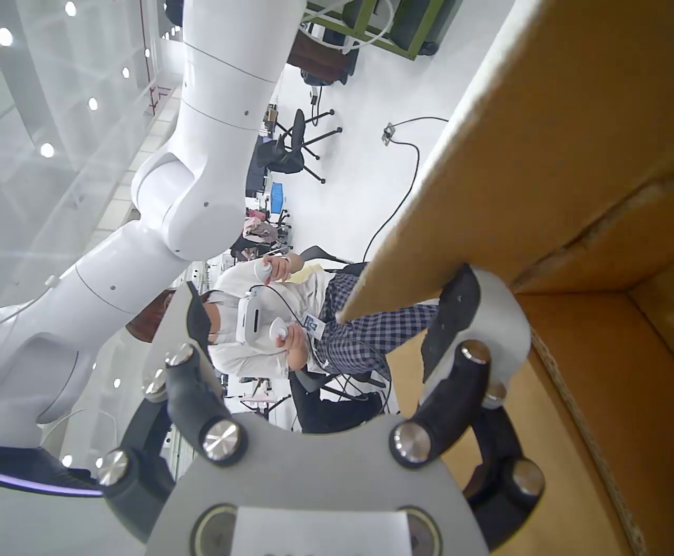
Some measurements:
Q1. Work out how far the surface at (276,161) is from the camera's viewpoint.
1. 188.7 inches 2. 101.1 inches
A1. 2. 101.1 inches

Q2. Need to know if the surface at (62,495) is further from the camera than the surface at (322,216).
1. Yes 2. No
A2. 2. No

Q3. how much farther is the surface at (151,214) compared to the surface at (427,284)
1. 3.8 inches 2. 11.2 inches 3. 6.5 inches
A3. 3. 6.5 inches

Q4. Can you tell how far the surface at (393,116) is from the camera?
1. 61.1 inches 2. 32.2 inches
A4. 1. 61.1 inches

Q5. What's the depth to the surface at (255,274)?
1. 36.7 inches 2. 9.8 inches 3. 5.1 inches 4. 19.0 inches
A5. 1. 36.7 inches

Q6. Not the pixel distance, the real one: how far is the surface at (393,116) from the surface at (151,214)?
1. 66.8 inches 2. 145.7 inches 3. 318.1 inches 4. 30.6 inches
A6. 1. 66.8 inches

